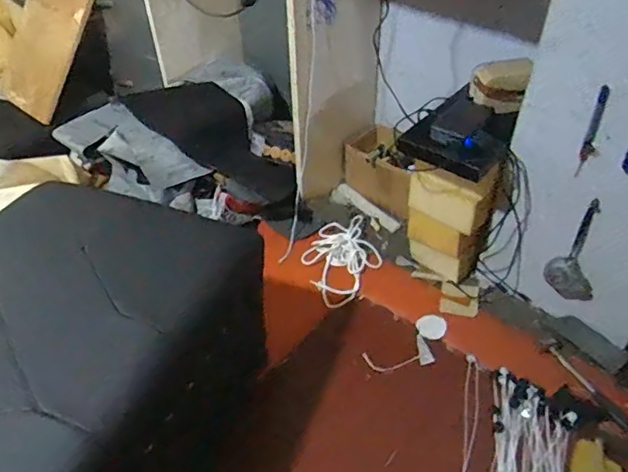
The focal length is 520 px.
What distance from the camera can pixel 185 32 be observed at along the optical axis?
4.564 feet

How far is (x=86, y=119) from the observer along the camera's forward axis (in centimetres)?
145.6

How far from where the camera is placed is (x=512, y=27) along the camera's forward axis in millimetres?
1021

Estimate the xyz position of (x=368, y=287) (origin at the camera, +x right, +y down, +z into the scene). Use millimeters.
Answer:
(123, 116, 1165)

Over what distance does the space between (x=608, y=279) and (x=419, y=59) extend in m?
0.64

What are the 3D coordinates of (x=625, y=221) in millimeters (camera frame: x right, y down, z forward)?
(600, -28, 1000)

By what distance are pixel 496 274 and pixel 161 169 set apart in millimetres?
814

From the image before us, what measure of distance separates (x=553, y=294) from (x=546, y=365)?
6.46 inches

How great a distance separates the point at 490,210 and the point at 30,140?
1.24 metres

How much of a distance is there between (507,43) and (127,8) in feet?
3.23

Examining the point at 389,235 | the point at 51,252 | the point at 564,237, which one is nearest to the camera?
the point at 51,252

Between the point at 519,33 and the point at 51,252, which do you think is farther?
the point at 519,33

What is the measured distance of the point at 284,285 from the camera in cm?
117.8

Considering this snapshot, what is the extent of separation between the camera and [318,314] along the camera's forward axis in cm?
116.9

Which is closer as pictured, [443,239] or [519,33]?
[519,33]

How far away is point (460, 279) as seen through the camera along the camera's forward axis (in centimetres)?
119.0

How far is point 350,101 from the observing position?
4.418ft

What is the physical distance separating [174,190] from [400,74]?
2.030ft

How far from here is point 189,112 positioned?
1383mm

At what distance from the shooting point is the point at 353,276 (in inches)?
46.79

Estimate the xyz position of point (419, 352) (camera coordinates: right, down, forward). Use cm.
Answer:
(21.7, 23.9, 106.5)

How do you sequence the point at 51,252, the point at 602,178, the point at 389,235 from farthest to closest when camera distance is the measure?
the point at 389,235 > the point at 602,178 > the point at 51,252

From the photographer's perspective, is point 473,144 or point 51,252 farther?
point 473,144
